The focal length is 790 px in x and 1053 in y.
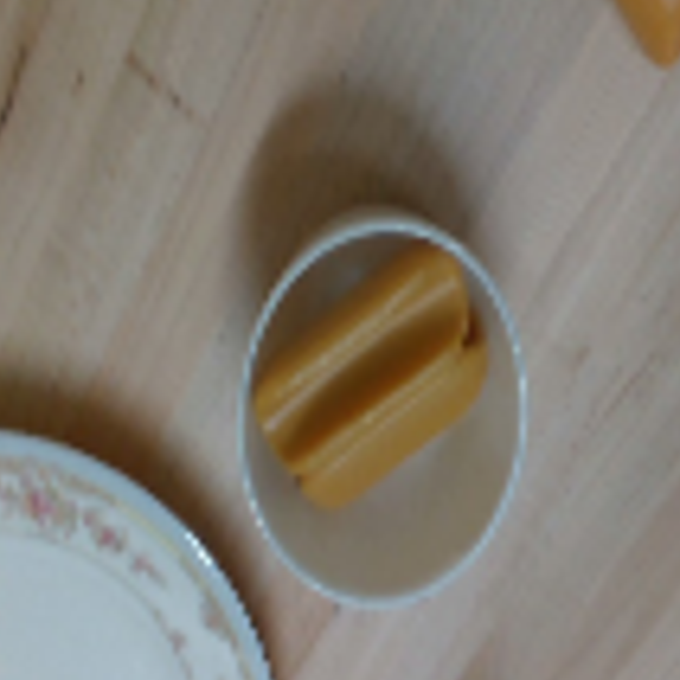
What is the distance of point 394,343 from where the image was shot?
290mm

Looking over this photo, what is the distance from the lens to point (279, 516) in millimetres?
292

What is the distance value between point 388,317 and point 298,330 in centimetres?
4.7

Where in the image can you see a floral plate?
(48, 631)

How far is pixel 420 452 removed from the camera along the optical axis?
0.32 m

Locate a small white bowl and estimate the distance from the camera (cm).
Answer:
(394, 413), 29.2 cm

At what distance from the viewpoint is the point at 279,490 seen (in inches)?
11.71

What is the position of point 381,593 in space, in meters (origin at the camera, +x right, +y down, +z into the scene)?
(0.015, 0.070, 0.295)

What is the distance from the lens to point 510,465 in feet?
0.95

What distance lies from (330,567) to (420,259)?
0.301 feet

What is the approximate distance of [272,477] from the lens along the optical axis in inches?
11.71

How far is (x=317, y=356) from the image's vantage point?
0.955 feet

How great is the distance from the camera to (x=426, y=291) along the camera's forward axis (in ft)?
0.94

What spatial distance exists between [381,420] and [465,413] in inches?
1.50

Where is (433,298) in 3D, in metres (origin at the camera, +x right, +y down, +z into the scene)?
(0.034, -0.011, 0.287)
